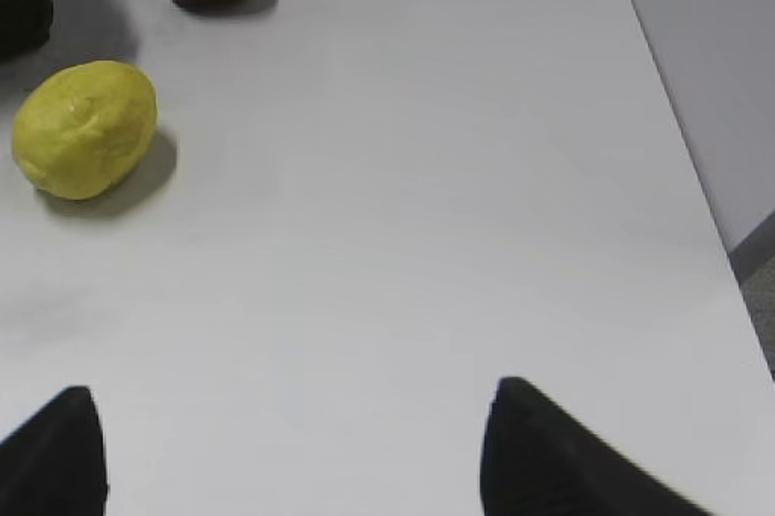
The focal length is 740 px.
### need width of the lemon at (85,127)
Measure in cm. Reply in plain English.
Something like 9.1 centimetres.

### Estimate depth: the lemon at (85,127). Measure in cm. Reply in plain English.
Roughly 40.3 centimetres.

